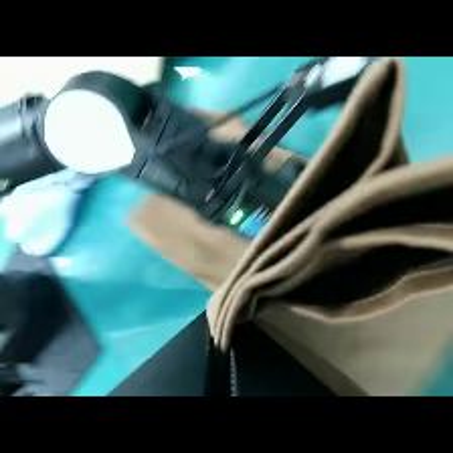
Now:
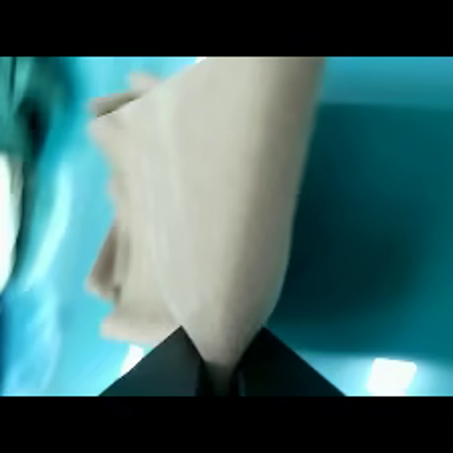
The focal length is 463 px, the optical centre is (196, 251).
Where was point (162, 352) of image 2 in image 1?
on the gripper
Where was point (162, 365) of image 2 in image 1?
on the gripper
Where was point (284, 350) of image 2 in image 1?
on the gripper
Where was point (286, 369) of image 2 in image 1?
on the gripper
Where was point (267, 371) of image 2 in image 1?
on the gripper
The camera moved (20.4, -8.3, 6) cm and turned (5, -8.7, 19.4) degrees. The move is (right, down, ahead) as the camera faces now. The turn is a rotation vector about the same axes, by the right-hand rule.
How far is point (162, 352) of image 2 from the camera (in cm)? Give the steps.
In image 1: it moves with the camera, so can't triangulate
Depth ≈ 12.7 cm
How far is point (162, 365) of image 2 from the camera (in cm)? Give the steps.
In image 1: it moves with the camera, so can't triangulate
Depth ≈ 11.9 cm
